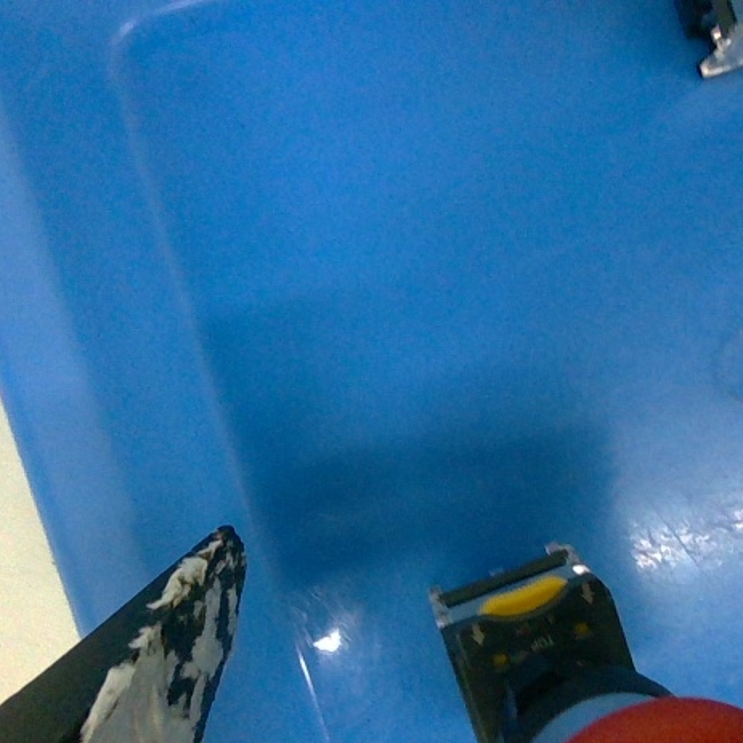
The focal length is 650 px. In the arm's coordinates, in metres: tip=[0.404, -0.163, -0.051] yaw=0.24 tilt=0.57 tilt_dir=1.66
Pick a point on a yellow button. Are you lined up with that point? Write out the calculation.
Yellow button: at (530, 597)
Where the gripper would land: (485, 511)
Gap right in the image ~ 0.003 m
Gap up in the image ~ -0.009 m
Image right, in the arm's axes = (cos(yaw), sin(yaw)) = (cos(0.24), sin(0.24)) = (0.971, 0.238)
Image up, in the arm's axes = (-sin(yaw), cos(yaw)) = (-0.238, 0.971)
Move = gap right * image right + gap up * image up = 0.003 * (0.971, 0.238) + (-0.009) * (-0.238, 0.971) = (0.005, -0.008) m
Goal = tip + move = (0.404, -0.163) + (0.005, -0.008) = (0.409, -0.171) m
Length of the move = sqrt(0.005**2 + (-0.008)**2) = 0.009 m
Lined up (within 0.02 m)? 0.009 < 0.02, so yes
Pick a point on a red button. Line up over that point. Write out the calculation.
Red button: at (665, 734)
Where the gripper would land: (485, 511)
Gap right in the image ~ 0.009 m
Gap up in the image ~ -0.014 m
Image right, in the arm's axes = (cos(yaw), sin(yaw)) = (cos(0.24), sin(0.24)) = (0.971, 0.238)
Image up, in the arm's axes = (-sin(yaw), cos(yaw)) = (-0.238, 0.971)
Move = gap right * image right + gap up * image up = 0.009 * (0.971, 0.238) + (-0.014) * (-0.238, 0.971) = (0.012, -0.011) m
Goal = tip + move = (0.404, -0.163) + (0.012, -0.011) = (0.416, -0.174) m
Length of the move = sqrt(0.012**2 + (-0.011)**2) = 0.016 m
Lined up to begin with (within 0.02 m)? 0.016 < 0.02, so yes
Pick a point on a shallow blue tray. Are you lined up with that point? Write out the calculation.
Shallow blue tray: at (419, 292)
Where the gripper would land: (485, 511)
Gap right in the image ~ -0.013 m
Gap up in the image ~ 0.047 m
Image right, in the arm's axes = (cos(yaw), sin(yaw)) = (cos(0.24), sin(0.24)) = (0.971, 0.238)
Image up, in the arm's axes = (-sin(yaw), cos(yaw)) = (-0.238, 0.971)
Move = gap right * image right + gap up * image up = -0.013 * (0.971, 0.238) + 0.047 * (-0.238, 0.971) = (-0.024, 0.043) m
Goal = tip + move = (0.404, -0.163) + (-0.024, 0.043) = (0.380, -0.120) m
Length of the move = sqrt((-0.024)**2 + 0.043**2) = 0.049 m
Lined up (within 0.02 m)? 0.049 >= 0.02, so no
